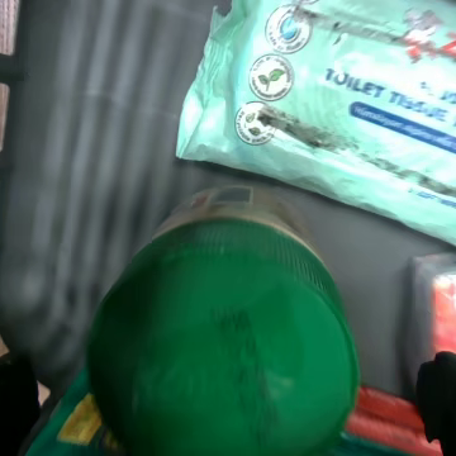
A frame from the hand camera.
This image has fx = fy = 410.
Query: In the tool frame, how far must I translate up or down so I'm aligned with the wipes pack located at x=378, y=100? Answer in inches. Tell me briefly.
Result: It's 2.0 inches up in the gripper's frame.
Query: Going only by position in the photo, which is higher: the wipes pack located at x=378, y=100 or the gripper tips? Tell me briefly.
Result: In the photo, the wipes pack located at x=378, y=100 appears higher than the gripper tips.
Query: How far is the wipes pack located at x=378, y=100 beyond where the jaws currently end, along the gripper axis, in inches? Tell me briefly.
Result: Something like 2.5 inches.
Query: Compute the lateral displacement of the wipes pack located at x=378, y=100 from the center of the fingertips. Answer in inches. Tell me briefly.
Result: Something like 1.8 inches to the right.
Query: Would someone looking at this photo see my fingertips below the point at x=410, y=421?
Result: No.
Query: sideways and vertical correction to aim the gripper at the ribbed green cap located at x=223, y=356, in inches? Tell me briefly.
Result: That's 0.1 inches to the left and 0.2 inches up.
